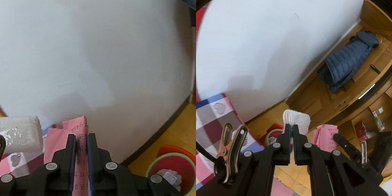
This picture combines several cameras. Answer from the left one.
> Depth of the white tissue seen at x=19, y=135 from the viewer, in cm?
16
> From the camera, how far is the folded pink printed paper seen at x=80, y=150, in cm?
11
> Quick one: depth of the point at x=93, y=70, in cm?
57
> does the camera sit more than 4.5 cm from the point at x=81, y=192
Reply YES or NO.
YES
> How far is the point at x=187, y=109 away from the folded pink printed paper seen at x=80, y=150, in cm?
157
> How far does the point at x=101, y=157 lie from the point of view of this shot, in cm?
9
> Of the two, the point at x=142, y=52 and the point at x=126, y=122, which is closest to the camera?
point at x=142, y=52
